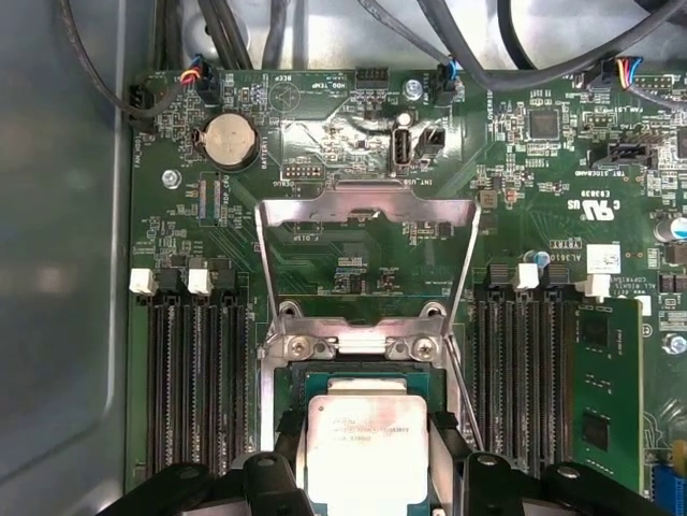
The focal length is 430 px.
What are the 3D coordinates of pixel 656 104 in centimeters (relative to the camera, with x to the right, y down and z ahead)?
(12.5, -6.2, 16.7)

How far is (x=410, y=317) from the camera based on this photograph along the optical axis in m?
0.16

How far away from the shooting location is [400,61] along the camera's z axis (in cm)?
18.2

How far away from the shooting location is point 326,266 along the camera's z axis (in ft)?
0.54

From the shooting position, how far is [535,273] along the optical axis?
5.74 inches

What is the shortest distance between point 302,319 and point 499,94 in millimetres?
118

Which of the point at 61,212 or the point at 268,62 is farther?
the point at 268,62

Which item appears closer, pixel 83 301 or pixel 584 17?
pixel 83 301

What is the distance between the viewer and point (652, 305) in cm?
16.3

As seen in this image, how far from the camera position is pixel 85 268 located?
0.468 feet

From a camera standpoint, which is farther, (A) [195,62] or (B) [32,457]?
(A) [195,62]

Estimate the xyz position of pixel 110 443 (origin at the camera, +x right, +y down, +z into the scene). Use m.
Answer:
(-0.085, 0.067, 0.156)

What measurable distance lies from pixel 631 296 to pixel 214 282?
0.16 meters

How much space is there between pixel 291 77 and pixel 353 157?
4.0cm

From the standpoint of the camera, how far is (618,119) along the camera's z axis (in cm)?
16.6

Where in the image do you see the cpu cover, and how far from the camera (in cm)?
(365, 201), 16.5 cm

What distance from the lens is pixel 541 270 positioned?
151mm

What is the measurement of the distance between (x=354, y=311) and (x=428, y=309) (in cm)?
2.8
